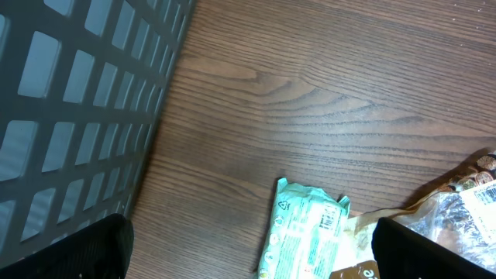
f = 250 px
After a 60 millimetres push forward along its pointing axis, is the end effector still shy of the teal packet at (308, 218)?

Yes.

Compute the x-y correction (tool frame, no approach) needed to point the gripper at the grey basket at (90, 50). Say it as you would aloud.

Left eighty-two millimetres, up fifty-seven millimetres.

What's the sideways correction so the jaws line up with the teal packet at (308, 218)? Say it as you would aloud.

Right sixty-two millimetres.

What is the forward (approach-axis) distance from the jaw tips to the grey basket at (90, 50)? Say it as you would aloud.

Sixty-seven millimetres.

